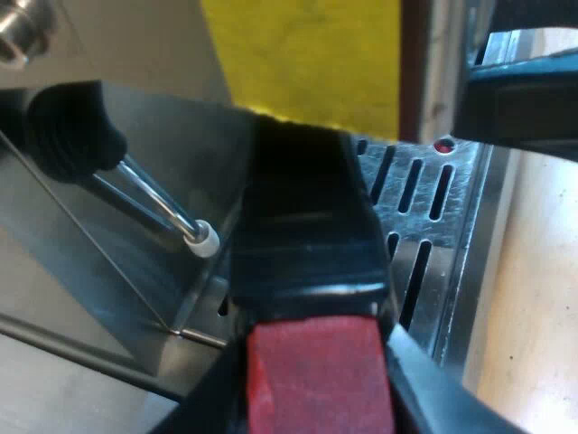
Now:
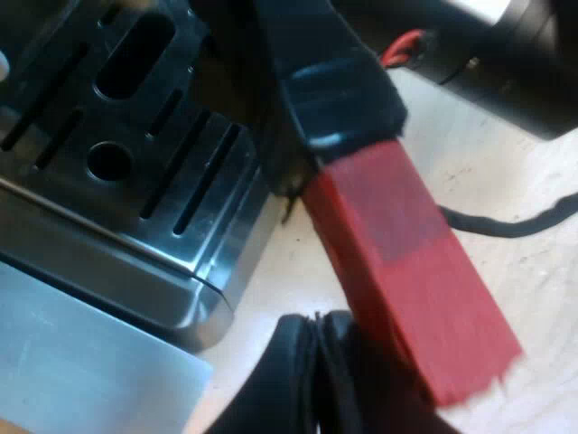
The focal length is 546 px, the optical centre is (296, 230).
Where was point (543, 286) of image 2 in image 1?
out of view
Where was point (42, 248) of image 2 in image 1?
hidden
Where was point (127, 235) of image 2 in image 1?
hidden
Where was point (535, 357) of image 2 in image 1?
out of view
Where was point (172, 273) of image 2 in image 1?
hidden
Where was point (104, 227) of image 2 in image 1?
hidden
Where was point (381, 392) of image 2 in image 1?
on the gripper
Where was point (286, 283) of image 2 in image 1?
[516, 415]
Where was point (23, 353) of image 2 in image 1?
out of view
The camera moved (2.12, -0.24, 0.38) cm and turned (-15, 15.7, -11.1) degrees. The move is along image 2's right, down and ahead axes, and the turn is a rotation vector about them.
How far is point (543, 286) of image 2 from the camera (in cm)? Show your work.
In image 1: out of view, so can't triangulate
Estimated depth ≈ 33.3 cm
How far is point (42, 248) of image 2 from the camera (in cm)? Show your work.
In image 1: hidden, so can't triangulate
Estimated depth ≈ 22.2 cm
